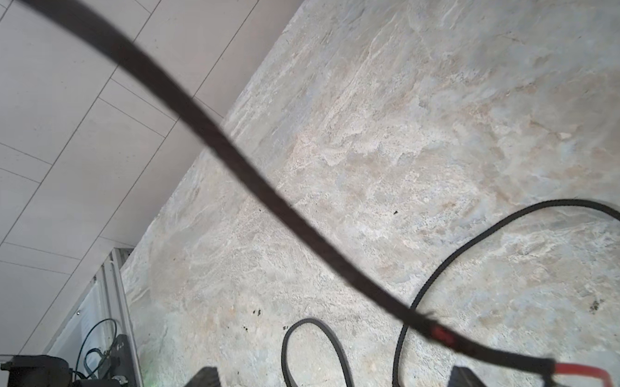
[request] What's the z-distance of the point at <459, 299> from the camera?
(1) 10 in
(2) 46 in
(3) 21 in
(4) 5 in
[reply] 1
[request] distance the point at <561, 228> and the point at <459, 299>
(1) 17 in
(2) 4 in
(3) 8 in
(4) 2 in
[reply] 2
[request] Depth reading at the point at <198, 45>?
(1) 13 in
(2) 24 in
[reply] 2
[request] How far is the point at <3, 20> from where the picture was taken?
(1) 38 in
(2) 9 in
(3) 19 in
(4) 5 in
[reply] 3
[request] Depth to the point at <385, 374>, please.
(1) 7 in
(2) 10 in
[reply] 2
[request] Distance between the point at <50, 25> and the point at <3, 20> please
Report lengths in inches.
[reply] 2 in
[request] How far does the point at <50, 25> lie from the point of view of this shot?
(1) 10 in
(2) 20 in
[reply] 2
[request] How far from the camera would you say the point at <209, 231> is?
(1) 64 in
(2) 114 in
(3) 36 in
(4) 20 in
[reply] 4
